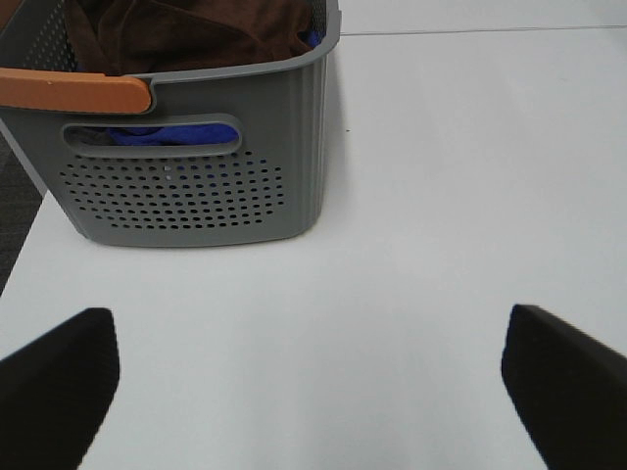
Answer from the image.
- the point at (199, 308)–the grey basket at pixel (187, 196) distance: 9.6 centimetres
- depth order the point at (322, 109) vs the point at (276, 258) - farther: The point at (276, 258)
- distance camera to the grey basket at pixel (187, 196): 38.8 centimetres
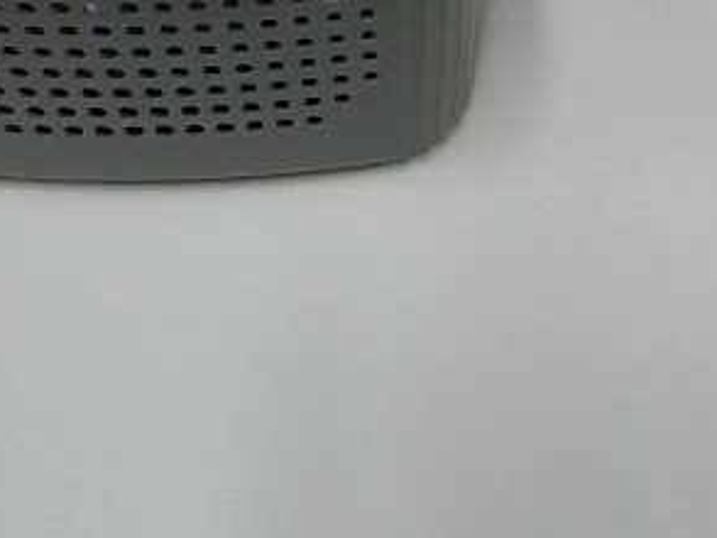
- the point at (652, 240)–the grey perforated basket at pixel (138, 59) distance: 18.9 centimetres
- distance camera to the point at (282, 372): 41.0 centimetres
